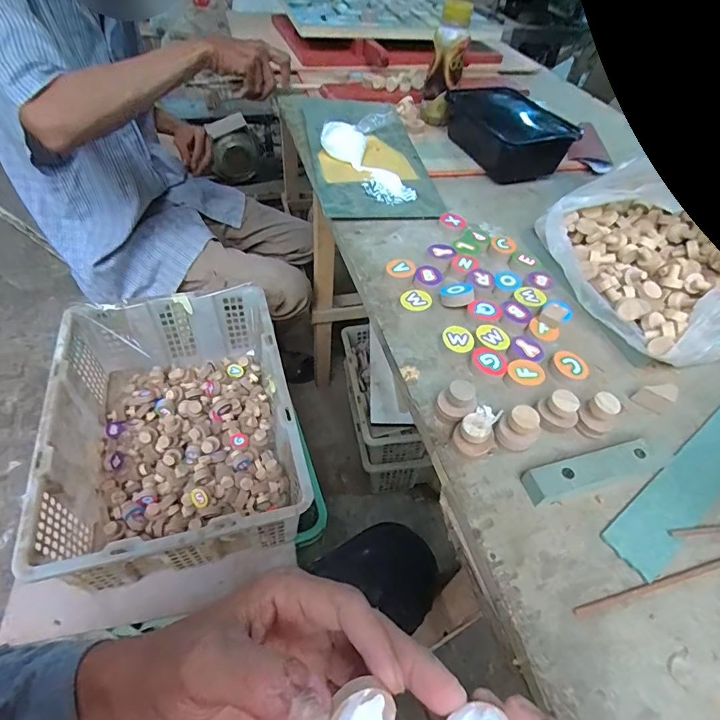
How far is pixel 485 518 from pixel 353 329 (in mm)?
874

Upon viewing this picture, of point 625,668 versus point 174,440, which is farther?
point 174,440

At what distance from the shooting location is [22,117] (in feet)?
1.86

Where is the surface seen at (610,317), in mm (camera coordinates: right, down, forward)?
(227, -38, 393)

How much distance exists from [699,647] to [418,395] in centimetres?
22.0

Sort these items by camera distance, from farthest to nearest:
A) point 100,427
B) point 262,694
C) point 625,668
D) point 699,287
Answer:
point 100,427 → point 699,287 → point 625,668 → point 262,694

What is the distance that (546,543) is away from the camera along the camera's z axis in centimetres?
27.4

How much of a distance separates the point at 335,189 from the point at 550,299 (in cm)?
27.7

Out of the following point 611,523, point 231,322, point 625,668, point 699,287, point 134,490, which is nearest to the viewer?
point 625,668

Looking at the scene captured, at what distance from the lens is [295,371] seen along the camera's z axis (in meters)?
1.33

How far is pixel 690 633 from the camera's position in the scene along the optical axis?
0.25 meters

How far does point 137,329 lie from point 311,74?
23.18 inches

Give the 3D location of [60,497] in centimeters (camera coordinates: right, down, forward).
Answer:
(-42.4, 19.4, 61.2)

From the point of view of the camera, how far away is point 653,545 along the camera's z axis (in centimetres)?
27.6

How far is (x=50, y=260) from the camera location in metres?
1.71

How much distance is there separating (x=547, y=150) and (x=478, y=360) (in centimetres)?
36.7

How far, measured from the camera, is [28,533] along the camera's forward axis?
0.53 metres

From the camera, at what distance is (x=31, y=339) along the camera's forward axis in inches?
56.89

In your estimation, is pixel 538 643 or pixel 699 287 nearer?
pixel 538 643

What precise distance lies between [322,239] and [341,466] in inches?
23.07

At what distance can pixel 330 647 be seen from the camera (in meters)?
0.22

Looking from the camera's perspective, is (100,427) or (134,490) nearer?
(134,490)

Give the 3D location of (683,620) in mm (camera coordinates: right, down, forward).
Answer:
(187, 151, 251)
